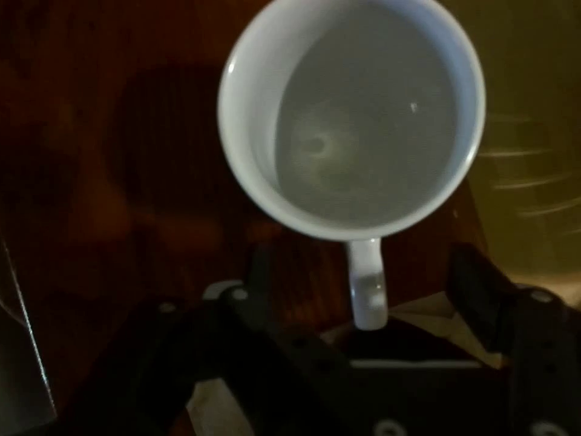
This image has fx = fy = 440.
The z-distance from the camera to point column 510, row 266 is 15 inches.
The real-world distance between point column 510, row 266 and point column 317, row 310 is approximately 9 inches.
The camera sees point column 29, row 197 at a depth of 11 inches.
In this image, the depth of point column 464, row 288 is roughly 6 inches.
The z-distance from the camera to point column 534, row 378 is 3 inches.
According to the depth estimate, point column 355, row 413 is 3 inches from the camera.
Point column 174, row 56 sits 10 inches from the camera.
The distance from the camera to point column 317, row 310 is 10 inches.
